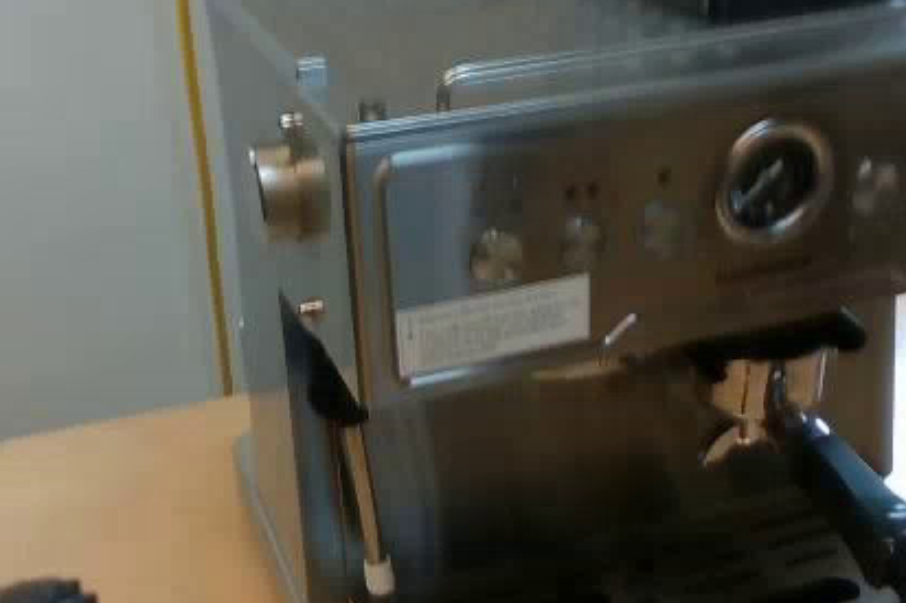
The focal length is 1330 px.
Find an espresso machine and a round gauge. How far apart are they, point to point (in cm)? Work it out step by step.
Espresso machine: at (595, 189), depth ≈ 42.7 cm
Round gauge: at (775, 187), depth ≈ 45.4 cm
Gap across the image ≈ 6.4 cm
Depth gap = 45.4 − 42.7 = 2.7 cm
Distance = √(gap across the image² + depth gap²) = √(6.4² + 2.7²) = 6.9 cm
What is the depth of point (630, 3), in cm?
51.3
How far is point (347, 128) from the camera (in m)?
0.398
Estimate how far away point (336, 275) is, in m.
0.438
